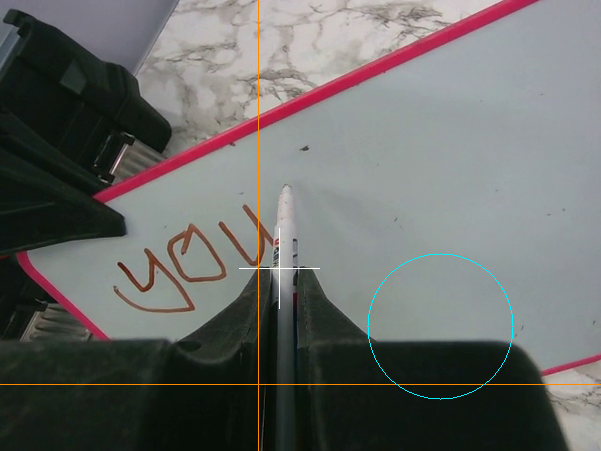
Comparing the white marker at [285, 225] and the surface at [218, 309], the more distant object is the surface at [218, 309].
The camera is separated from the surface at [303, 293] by 115 mm.
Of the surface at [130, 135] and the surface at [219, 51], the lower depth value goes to the surface at [130, 135].
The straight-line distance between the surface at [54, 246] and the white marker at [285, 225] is 150 mm.
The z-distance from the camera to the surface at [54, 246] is 215 mm.
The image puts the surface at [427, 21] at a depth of 447 mm.
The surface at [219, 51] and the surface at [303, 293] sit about 539 mm from each other.
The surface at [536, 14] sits 169 mm from the camera.
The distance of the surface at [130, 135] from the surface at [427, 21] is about 390 mm.
